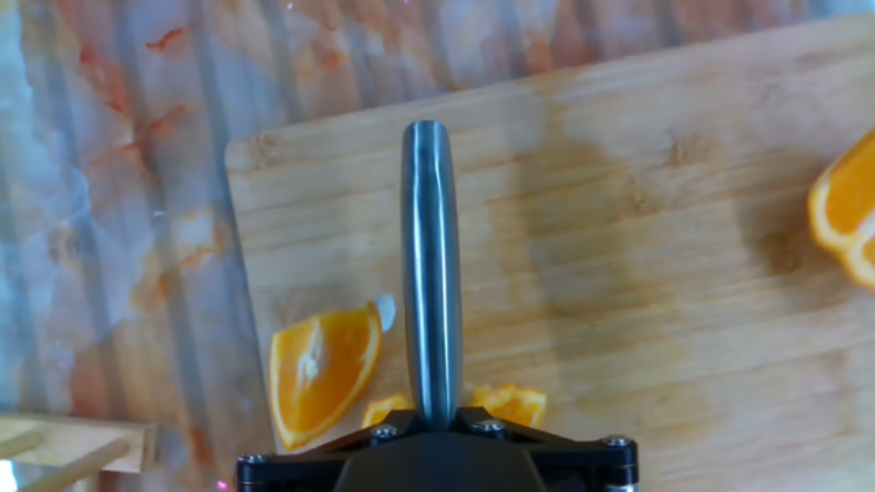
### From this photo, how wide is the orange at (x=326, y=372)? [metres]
I'd put it at 0.049 metres.

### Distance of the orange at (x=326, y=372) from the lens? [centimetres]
About 27.1 centimetres.

